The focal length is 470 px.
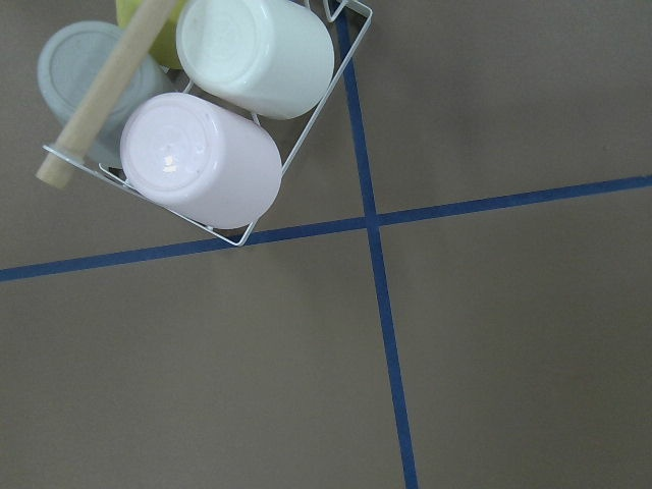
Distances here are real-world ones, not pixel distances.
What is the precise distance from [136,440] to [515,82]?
0.439 m

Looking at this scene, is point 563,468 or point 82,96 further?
point 563,468

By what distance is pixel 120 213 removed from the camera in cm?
40.0

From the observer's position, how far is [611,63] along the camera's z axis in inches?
15.95

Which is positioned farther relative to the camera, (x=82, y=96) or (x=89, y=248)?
(x=89, y=248)

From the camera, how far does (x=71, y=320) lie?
1.297 ft

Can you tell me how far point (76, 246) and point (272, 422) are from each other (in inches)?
8.68

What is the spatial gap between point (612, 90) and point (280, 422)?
1.304ft

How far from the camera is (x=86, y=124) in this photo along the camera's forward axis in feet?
0.745

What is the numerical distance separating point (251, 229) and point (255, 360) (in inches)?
4.27

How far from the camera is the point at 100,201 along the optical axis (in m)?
0.400

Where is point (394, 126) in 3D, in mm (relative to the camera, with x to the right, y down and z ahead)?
(58, -102, 403)

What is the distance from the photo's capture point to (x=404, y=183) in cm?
40.1

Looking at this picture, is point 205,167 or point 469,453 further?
point 469,453

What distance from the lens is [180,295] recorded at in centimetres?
39.6

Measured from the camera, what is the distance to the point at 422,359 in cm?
39.4

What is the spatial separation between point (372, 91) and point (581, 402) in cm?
31.4

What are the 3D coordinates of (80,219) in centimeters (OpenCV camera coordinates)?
(-20.7, -2.3, 39.9)

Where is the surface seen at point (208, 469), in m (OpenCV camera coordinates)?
(-0.097, 0.182, 0.389)

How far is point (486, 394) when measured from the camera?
1.286 feet

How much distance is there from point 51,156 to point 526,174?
0.348 meters
